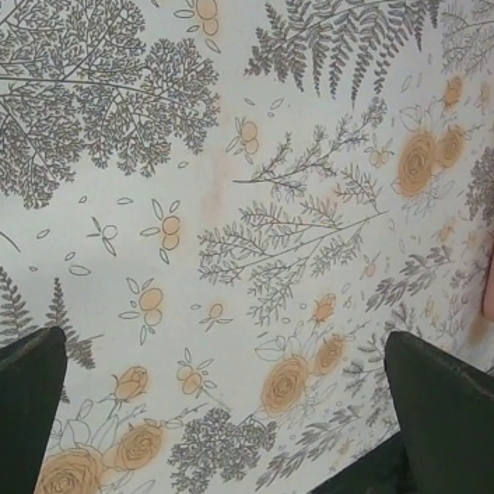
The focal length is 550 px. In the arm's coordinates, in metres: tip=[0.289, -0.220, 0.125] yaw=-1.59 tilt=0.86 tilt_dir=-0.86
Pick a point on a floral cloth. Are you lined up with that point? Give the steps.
Floral cloth: pixel (214, 154)
Where the gripper would land if lowered straight down: (56, 251)
Gap right in the picture ~ 0.080 m
Gap up in the picture ~ 0.033 m
Picture right, in the arm's axes = (cos(yaw), sin(yaw)) = (cos(-1.59), sin(-1.59)) = (-0.019, -1.000)
Picture up, in the arm's axes = (-sin(yaw), cos(yaw)) = (1.000, -0.019)
Move = gap right * picture right + gap up * picture up = 0.080 * (-0.019, -1.000) + 0.033 * (1.000, -0.019) = (0.031, -0.081) m
Goal = tip + move = (0.289, -0.220) + (0.031, -0.081) = (0.320, -0.301) m
Length of the move = sqrt(0.031**2 + (-0.081)**2) = 0.087 m
Lined up (within 0.02 m)? 0.087 >= 0.02, so no
